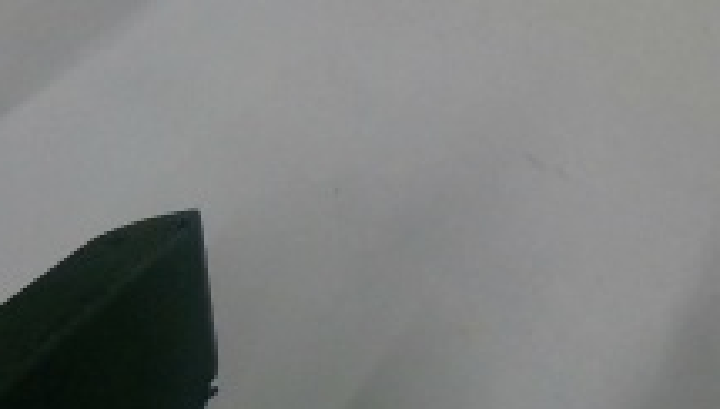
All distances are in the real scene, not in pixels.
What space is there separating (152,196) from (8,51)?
0.055 m

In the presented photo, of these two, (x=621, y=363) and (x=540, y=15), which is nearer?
(x=621, y=363)

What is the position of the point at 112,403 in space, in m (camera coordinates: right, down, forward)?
(-0.023, 0.019, 0.073)

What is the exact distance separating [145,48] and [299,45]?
0.114 feet

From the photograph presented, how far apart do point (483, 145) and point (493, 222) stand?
2.0cm

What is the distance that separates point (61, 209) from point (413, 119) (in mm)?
73

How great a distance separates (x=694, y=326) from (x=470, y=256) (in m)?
0.046

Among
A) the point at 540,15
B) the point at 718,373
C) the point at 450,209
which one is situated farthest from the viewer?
the point at 540,15

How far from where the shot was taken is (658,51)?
173mm

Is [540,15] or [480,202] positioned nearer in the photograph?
[480,202]

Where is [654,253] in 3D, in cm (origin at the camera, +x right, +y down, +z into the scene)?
(6.0, 1.0, 14.1)

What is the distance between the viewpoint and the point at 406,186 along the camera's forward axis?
15.4 cm

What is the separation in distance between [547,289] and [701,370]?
0.106 ft

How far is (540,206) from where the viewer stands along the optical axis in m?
0.149

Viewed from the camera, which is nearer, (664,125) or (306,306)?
(306,306)

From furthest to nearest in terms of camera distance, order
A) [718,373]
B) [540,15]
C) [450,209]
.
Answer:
[540,15] → [450,209] → [718,373]

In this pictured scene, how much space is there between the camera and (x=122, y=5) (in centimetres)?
18.7

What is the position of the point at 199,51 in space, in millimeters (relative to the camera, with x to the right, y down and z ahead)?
(-36, -36, 177)

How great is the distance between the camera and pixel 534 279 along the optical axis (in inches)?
5.49

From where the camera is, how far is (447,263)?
0.468 ft

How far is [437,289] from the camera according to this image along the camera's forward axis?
0.140 metres

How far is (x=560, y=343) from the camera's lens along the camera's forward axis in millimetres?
132

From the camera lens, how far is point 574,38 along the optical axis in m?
0.176
